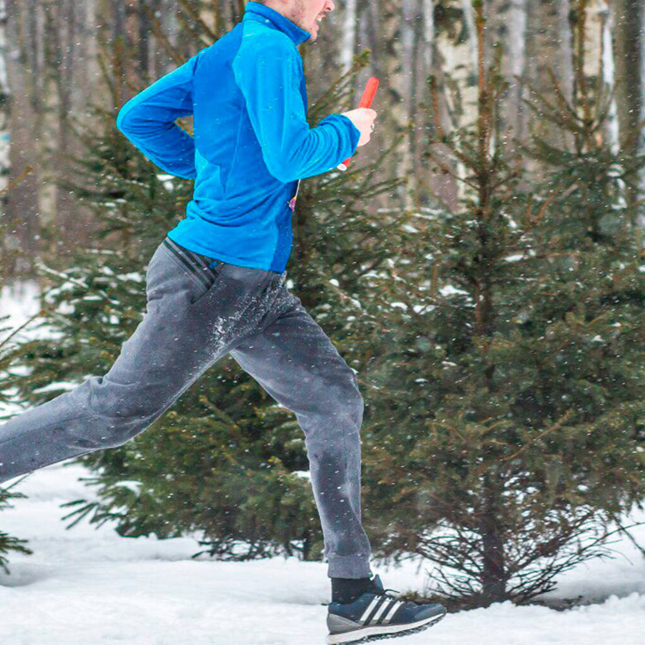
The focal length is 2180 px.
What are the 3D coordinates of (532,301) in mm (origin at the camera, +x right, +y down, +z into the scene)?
(892, -88, 9245)

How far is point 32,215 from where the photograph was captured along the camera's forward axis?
5401 cm

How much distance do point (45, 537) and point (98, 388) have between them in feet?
21.7

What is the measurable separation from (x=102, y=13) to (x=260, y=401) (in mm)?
24381

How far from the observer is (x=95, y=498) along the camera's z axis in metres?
15.8

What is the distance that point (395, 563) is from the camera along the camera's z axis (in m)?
9.25

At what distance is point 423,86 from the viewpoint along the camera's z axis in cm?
5526

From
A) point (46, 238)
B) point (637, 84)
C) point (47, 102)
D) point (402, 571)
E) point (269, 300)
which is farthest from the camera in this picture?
point (47, 102)

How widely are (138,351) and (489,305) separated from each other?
10.7 feet

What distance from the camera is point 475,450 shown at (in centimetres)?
872

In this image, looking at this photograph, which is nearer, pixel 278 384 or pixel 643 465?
pixel 278 384

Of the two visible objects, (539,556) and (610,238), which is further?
(610,238)

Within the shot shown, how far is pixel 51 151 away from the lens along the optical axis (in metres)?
33.6

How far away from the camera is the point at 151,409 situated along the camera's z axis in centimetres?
627

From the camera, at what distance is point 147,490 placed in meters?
11.1

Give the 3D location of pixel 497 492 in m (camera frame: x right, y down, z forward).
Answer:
(0.71, 0.69, 8.87)

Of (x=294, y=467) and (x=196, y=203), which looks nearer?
(x=196, y=203)

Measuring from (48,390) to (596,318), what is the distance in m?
4.57

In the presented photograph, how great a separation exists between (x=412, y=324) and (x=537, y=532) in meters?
1.01

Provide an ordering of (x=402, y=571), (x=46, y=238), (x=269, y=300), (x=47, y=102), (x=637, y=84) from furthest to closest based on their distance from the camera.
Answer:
(x=47, y=102) > (x=46, y=238) > (x=637, y=84) > (x=402, y=571) > (x=269, y=300)

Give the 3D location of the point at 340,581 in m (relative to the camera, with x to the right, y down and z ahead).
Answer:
(0.05, 0.79, 6.62)

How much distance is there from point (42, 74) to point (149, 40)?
640 inches

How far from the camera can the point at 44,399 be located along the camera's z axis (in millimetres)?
12766
